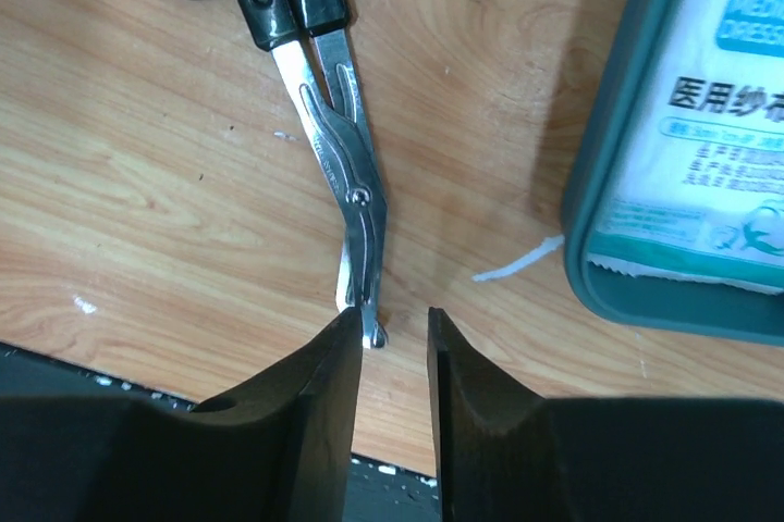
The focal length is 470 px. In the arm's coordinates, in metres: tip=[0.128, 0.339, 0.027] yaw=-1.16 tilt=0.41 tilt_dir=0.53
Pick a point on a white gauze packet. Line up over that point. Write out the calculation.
White gauze packet: pixel (751, 127)
Spot straight below the gripper: (397, 301)
Offset right in the image ≈ 0.091 m
Offset up in the image ≈ 0.062 m
Image right, in the arm's axes = (cos(yaw), sin(yaw)) = (cos(-1.16), sin(-1.16)) = (0.399, -0.917)
Image up, in the arm's axes = (-sin(yaw), cos(yaw)) = (0.917, 0.399)
Move = offset right * image right + offset up * image up = 0.091 * (0.399, -0.917) + 0.062 * (0.917, 0.399) = (0.093, -0.059) m
Goal = tip + move = (0.128, 0.339) + (0.093, -0.059) = (0.221, 0.280) m
Length of the move = sqrt(0.093^2 + (-0.059)^2) = 0.110 m
Already lined up (within 0.02 m)? 0.110 >= 0.02, so no
